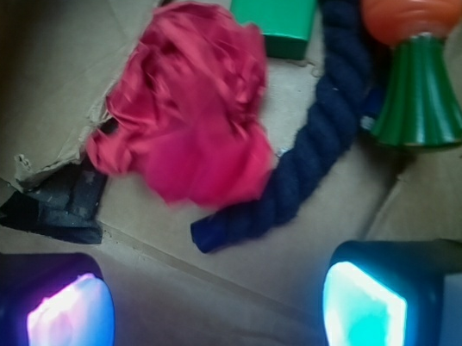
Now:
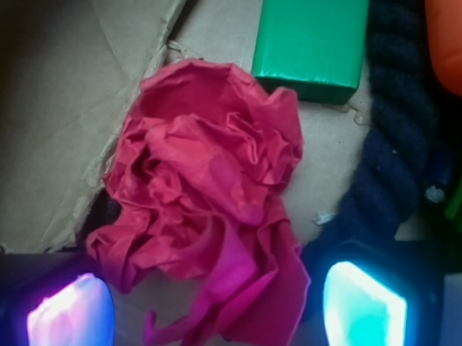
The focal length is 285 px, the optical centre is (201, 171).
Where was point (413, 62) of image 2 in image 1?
[351, 19]
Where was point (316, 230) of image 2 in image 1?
[277, 160]
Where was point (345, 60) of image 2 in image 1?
[299, 19]
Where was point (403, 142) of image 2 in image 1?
[342, 81]
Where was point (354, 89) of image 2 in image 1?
[305, 41]
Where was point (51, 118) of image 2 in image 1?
[61, 72]
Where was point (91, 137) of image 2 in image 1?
[95, 86]
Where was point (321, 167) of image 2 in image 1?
[282, 110]
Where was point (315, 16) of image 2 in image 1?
out of view
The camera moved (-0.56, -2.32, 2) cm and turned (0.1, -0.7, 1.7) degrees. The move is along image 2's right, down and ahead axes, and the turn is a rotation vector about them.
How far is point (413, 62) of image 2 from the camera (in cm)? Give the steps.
Same point in image 1: (351, 19)
Lens distortion: too large to triangulate
Depth ≈ 7.0 cm
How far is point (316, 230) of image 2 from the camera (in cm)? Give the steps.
Same point in image 1: (277, 160)
Lens distortion: small
Corrected for the turn = (277, 160) rotated by (-0.1, 0.7, -1.7) degrees = (280, 158)
Shift in y = 158 − 230 = -72 px
Pixels from centre = 158 − 171 = -13 px
Depth = (focal length × move down − pixels from centre × move ahead) ÷ shift = (285 × (-2.32) − (-13) × 2) ÷ (-72) = (-661.2 − (-26)) ÷ (-72) = -635.2 ÷ (-72) = 8.8 cm
